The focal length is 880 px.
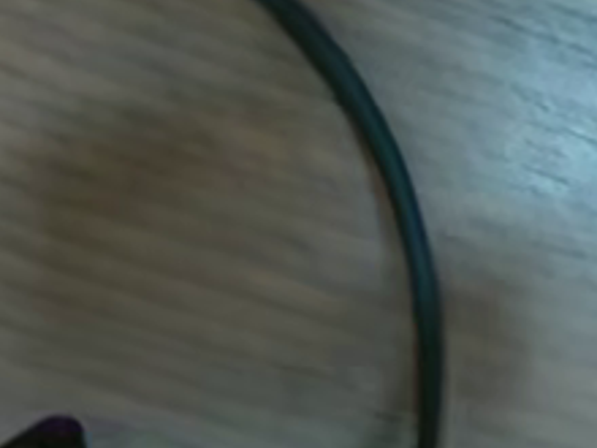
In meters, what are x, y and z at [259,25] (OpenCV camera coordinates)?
(-0.006, -0.033, 0.146)

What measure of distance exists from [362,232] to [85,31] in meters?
0.056

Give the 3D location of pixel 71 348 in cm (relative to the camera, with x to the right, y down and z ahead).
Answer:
(-3.8, 2.1, 15.8)

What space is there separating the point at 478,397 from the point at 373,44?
0.209ft

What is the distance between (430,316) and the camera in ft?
0.489

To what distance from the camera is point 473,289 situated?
151 mm

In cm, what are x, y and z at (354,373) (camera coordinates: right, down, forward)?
(1.0, 2.6, 15.5)

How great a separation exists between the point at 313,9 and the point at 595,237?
0.062 meters

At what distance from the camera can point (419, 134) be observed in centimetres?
14.7

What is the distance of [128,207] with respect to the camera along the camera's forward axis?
153 millimetres

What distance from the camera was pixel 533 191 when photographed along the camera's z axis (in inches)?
5.79

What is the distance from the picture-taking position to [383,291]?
152 mm

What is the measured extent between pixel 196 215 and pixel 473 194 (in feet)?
0.154

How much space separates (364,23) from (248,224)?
0.128 ft

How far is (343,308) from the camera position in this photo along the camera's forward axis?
15.3cm

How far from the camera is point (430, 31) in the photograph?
0.473 ft

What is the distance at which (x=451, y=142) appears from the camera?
0.482 feet

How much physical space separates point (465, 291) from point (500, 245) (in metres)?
0.010
